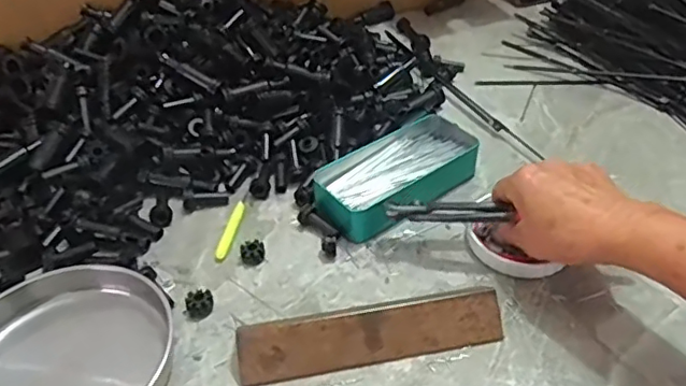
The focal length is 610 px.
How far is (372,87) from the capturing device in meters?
0.65

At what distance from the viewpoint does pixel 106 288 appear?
0.44 metres

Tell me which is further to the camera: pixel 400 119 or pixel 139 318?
pixel 400 119

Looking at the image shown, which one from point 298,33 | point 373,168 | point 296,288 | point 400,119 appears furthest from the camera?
point 298,33

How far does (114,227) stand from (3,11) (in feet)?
1.02

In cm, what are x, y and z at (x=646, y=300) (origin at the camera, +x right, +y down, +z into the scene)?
(23.4, 8.3, 45.2)

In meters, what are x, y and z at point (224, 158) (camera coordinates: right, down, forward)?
(-0.111, -0.033, 0.584)

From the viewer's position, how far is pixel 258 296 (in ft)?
1.54

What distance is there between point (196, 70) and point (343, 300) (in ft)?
0.95

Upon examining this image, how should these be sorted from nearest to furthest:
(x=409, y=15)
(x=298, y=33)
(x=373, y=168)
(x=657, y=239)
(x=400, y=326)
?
(x=657, y=239) < (x=400, y=326) < (x=373, y=168) < (x=298, y=33) < (x=409, y=15)

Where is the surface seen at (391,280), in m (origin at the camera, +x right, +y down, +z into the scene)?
(0.039, 0.068, 0.476)

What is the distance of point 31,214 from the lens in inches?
20.97

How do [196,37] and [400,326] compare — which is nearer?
[400,326]

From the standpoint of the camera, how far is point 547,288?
1.526ft

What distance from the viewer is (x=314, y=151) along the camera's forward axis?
582mm

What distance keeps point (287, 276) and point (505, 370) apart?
180 mm

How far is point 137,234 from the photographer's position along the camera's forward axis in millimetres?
513

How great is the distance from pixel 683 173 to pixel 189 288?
1.552ft

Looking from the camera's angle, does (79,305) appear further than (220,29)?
No

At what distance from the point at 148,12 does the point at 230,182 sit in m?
0.22

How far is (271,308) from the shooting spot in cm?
46.1

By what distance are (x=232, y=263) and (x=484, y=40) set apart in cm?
48.3

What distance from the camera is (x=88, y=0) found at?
2.264ft
